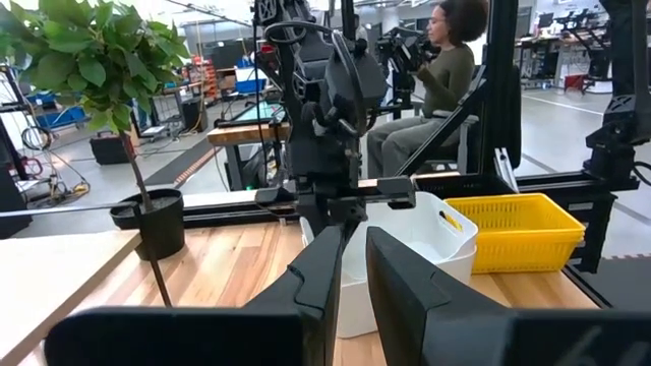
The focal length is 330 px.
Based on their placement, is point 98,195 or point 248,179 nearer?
point 248,179

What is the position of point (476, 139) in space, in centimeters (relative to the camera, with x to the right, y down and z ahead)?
(28.6, -8.9, 63.2)

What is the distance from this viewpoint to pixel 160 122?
520.9 cm

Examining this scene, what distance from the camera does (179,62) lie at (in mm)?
518

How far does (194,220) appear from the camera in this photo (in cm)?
69.1

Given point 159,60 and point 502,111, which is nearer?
point 159,60

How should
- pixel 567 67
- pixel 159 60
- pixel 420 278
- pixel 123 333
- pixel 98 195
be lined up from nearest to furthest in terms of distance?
pixel 123 333 → pixel 420 278 → pixel 159 60 → pixel 98 195 → pixel 567 67

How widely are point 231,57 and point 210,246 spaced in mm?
4587

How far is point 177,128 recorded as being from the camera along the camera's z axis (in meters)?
5.132

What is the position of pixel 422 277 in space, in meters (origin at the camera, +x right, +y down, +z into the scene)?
(0.020, 0.019, 0.070)

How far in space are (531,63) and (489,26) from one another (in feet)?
17.386

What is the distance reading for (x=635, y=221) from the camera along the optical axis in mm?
2078

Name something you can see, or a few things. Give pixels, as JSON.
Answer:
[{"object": "person", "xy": [437, 71]}]

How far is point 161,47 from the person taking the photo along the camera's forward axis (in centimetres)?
48.4

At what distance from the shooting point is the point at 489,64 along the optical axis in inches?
22.20

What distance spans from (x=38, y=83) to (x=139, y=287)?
1.036 ft

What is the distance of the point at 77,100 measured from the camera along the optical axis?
0.446 metres

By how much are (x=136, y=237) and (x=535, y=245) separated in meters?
0.493
